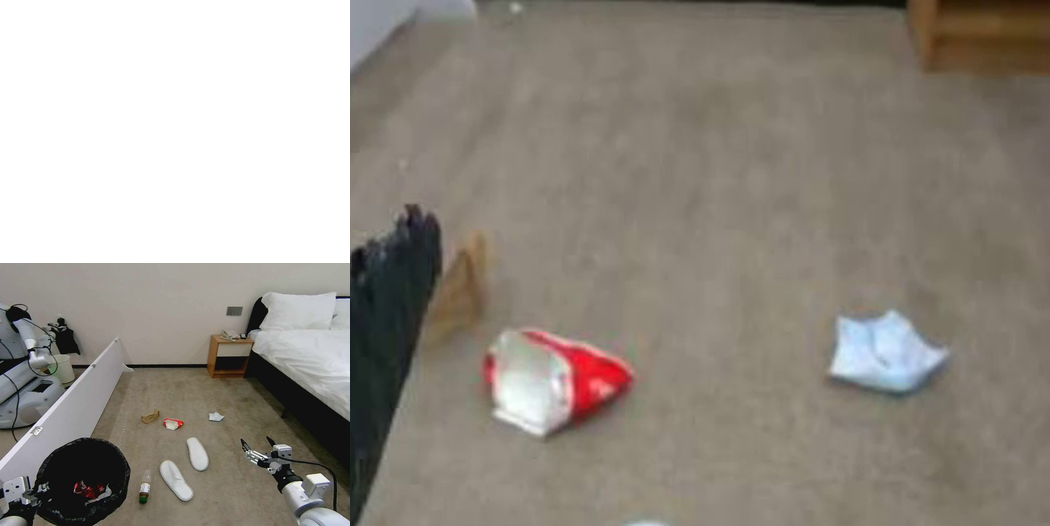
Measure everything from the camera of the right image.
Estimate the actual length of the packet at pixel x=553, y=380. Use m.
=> I'd guess 0.144 m.
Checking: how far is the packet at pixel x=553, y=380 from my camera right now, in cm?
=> Its depth is about 82.2 cm.
